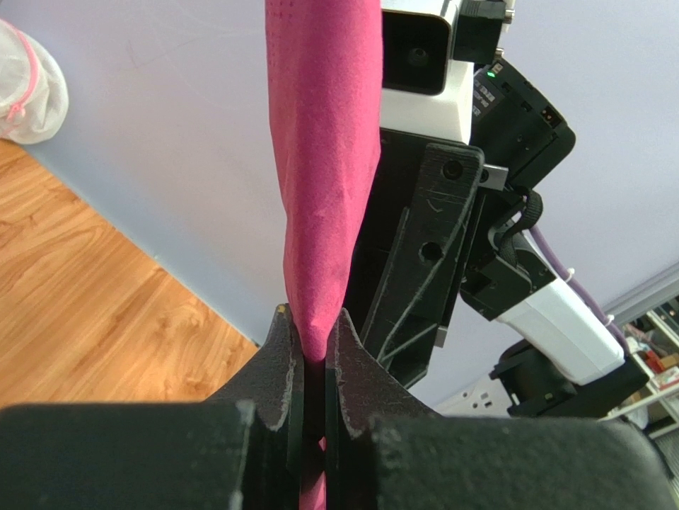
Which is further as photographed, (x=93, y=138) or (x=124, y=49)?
(x=93, y=138)

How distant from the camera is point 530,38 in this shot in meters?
0.612

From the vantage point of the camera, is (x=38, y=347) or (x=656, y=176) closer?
(x=38, y=347)

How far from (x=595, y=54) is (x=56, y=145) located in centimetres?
79.2

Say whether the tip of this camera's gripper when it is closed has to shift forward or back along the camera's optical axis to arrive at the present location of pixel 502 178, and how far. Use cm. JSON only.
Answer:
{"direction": "forward", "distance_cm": 4.8}

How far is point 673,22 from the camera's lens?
59.3 cm

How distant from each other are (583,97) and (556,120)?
18.59 inches

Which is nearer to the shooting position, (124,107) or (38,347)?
(38,347)

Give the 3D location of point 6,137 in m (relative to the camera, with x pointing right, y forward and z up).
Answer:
(-0.476, 0.628, 0.168)

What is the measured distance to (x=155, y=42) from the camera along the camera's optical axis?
0.647 metres

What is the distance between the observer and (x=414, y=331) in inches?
7.68

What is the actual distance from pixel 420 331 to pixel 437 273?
26mm

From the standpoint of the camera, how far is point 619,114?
64.6 centimetres

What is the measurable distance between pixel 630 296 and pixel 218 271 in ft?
2.242

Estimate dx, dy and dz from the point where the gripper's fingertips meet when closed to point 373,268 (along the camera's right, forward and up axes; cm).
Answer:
(2.2, 5.0, 1.4)

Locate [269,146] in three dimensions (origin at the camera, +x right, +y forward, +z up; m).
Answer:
(-0.107, 0.695, 0.163)

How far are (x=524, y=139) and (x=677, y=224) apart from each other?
61.9 cm

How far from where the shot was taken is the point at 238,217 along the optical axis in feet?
2.416

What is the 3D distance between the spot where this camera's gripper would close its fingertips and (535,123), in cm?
17.1

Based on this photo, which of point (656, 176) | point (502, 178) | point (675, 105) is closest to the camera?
point (502, 178)

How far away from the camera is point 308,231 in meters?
0.102

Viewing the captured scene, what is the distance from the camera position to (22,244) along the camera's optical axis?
0.556 meters

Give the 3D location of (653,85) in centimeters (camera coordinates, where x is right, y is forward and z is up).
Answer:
(41.7, 62.7, 22.5)

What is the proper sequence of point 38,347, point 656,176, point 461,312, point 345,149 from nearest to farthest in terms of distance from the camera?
point 345,149
point 38,347
point 656,176
point 461,312

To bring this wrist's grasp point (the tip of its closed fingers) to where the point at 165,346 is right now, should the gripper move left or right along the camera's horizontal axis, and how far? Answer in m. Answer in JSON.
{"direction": "left", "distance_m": 0.239}

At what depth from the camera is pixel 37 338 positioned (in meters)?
0.495

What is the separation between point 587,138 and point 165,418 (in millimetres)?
748
